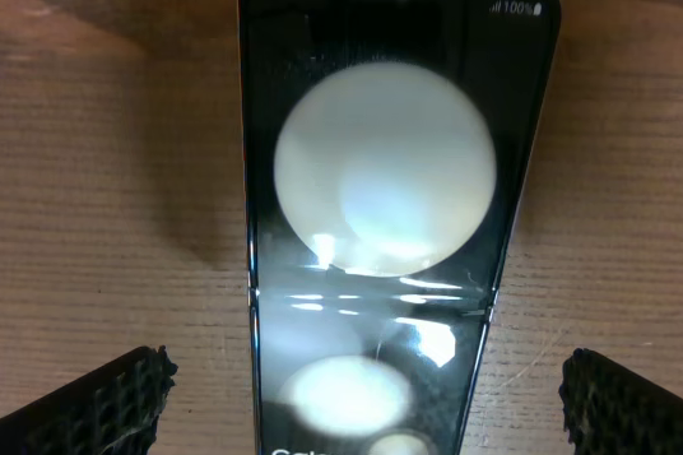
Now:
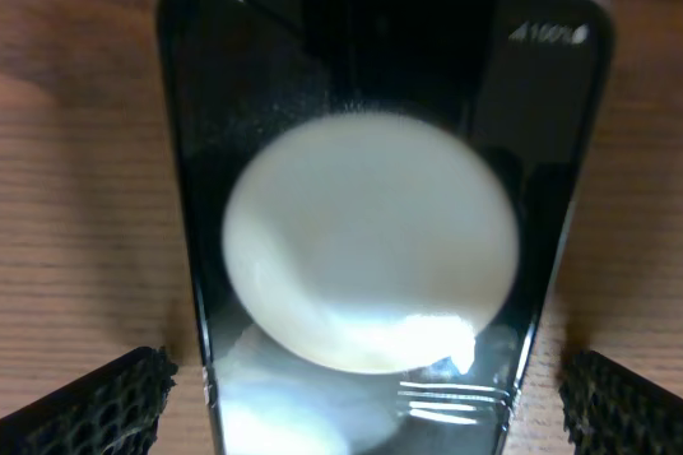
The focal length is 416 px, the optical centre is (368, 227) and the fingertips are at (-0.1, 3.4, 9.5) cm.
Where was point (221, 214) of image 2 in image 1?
[275, 141]
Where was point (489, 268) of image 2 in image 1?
[475, 184]
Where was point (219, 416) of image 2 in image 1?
[258, 318]
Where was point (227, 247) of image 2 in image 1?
[276, 168]
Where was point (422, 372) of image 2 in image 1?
[422, 276]
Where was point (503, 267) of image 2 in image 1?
[486, 183]
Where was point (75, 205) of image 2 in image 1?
[152, 140]
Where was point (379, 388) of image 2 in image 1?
[389, 291]
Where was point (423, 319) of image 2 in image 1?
[424, 222]
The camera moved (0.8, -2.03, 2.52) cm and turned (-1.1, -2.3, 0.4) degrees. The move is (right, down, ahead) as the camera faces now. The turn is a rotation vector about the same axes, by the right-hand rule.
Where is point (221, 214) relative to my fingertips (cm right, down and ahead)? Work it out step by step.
Same point in image 1: (275, 141)
Lens distortion: small
With the camera's turn undone = (275, 141) rotated by (1.1, 2.3, -0.4) degrees = (291, 134)
Shift in y = 134 - 214 = -80 px
Pixels from centre = 134 - 227 = -93 px
Depth = (focal length × move down - pixels from centre × move ahead) / shift = (416 × (-2.03) - (-93) × 2.52) / (-80) = (-844.48 - (-234.36)) / (-80) = -610.12 / (-80) = 7.6 cm
Right of the camera = (x - centre x) × depth / focal length = (221 - 368) × 7.6 / 416 = -2.7 cm
Down from the camera = (y - centre y) × depth / focal length = (214 - 227) × 7.6 / 416 = -0.2 cm
Offset = (right, down, depth) - fingertips = (-2.7, -0.2, 7.6) - (-0.1, 3.4, 9.5) = (-2.6, -3.6, -1.9) cm
Between the fingers? no
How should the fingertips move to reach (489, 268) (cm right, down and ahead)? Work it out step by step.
Same point in image 1: (475, 184)
Lens distortion: small
With the camera's turn undone = (475, 184) rotated by (1.1, 2.3, -0.4) degrees = (493, 175)
Shift in y = 175 - 268 = -93 px
Pixels from centre = 175 - 227 = -52 px
Depth = (focal length × move down - pixels from centre × move ahead) / shift = (416 × (-2.03) - (-52) × 2.52) / (-93) = (-844.48 - (-131.04)) / (-93) = -713.44 / (-93) = 7.7 cm
Right of the camera = (x - centre x) × depth / focal length = (489 - 368) × 7.7 / 416 = 2.2 cm
Down from the camera = (y - centre y) × depth / focal length = (268 - 227) × 7.7 / 416 = 0.8 cm
Offset = (right, down, depth) - fingertips = (2.2, 0.8, 7.7) - (-0.1, 3.4, 9.5) = (2.3, -2.6, -1.8) cm
Between the fingers? no
